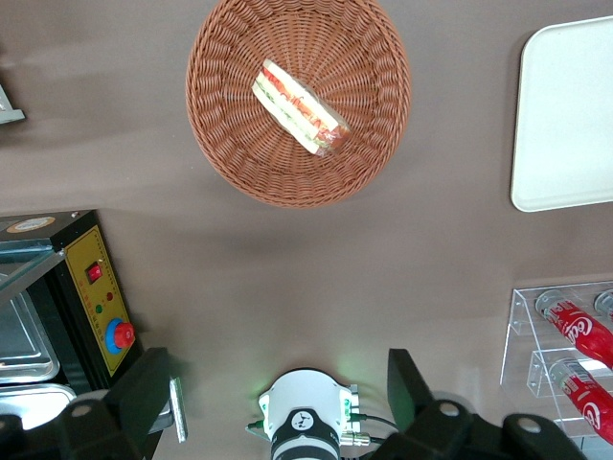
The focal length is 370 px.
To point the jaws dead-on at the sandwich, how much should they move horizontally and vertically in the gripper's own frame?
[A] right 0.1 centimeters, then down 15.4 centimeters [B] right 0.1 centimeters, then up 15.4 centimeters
B

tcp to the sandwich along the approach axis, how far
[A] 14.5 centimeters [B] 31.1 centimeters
B

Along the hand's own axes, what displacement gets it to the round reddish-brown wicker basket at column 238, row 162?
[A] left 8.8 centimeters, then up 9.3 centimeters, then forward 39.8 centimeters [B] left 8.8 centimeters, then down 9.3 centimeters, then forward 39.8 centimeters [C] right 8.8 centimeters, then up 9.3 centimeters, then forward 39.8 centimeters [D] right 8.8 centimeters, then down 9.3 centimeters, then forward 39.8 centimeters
A

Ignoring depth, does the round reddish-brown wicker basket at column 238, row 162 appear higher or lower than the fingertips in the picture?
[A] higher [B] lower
A

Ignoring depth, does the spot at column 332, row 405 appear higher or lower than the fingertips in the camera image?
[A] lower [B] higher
A

